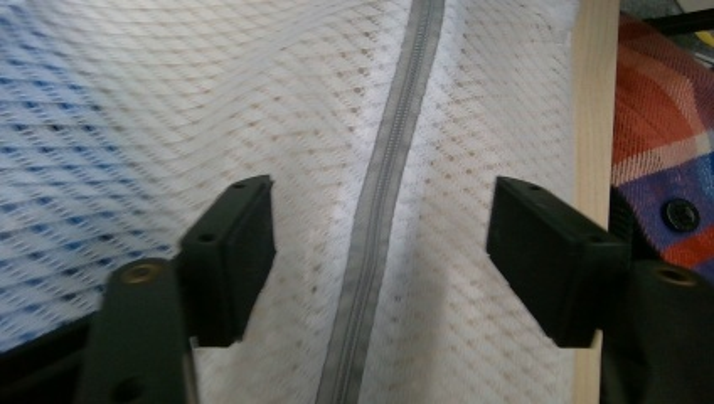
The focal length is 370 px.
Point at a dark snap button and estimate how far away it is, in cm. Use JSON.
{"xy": [679, 212], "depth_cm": 14.8}
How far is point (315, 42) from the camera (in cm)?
14.2
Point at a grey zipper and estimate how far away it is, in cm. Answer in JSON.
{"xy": [383, 202], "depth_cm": 12.5}
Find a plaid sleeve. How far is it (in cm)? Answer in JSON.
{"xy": [664, 108], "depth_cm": 16.4}
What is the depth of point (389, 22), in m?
0.15
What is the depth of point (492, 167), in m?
0.13
